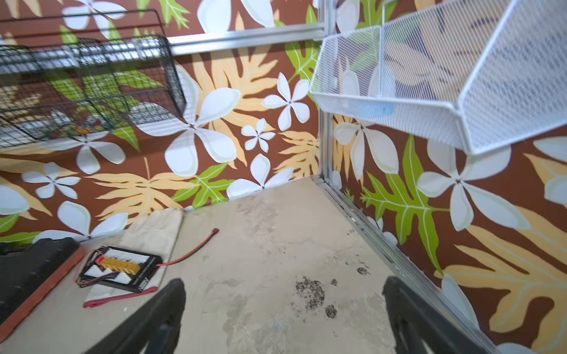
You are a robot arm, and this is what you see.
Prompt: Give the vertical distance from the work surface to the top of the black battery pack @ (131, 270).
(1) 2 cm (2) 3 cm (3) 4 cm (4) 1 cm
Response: 3

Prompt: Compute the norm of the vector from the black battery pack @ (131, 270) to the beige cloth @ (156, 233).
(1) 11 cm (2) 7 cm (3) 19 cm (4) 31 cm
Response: 1

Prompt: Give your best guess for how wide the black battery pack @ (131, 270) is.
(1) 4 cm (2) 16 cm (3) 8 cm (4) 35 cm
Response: 3

